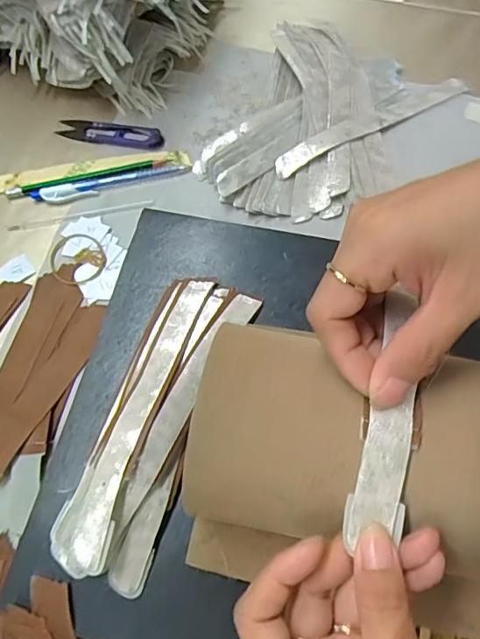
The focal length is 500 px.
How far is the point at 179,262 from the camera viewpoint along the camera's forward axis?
0.39 metres

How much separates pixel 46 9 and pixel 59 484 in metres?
0.35

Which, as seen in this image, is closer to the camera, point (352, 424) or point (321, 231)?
point (352, 424)

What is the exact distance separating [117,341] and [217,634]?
0.20 m

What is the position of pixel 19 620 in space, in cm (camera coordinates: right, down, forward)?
(-13.7, 18.7, 31.4)

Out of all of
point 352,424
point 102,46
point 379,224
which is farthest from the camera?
point 102,46

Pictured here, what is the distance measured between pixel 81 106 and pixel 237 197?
0.593 ft

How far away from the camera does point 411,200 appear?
19.6 centimetres

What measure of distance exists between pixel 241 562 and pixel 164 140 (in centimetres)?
34.9

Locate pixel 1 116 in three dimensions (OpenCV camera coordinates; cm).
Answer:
(-22.5, -19.1, 47.5)

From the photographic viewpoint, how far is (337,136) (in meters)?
0.42

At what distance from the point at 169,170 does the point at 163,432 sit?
0.23m

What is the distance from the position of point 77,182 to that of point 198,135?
115mm

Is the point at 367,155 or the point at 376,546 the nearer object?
the point at 376,546

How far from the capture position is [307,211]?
421 millimetres

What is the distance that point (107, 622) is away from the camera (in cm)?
31.2

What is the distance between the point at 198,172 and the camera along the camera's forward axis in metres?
0.44

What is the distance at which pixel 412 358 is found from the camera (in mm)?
201

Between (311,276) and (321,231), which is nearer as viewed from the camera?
(311,276)

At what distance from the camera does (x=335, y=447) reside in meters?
0.22

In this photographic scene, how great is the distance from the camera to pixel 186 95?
1.550ft

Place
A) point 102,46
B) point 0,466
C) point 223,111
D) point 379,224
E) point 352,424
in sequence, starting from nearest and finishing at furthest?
point 379,224 < point 352,424 < point 0,466 < point 102,46 < point 223,111

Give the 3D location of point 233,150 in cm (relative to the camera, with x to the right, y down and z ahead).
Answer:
(-0.5, -14.2, 42.2)
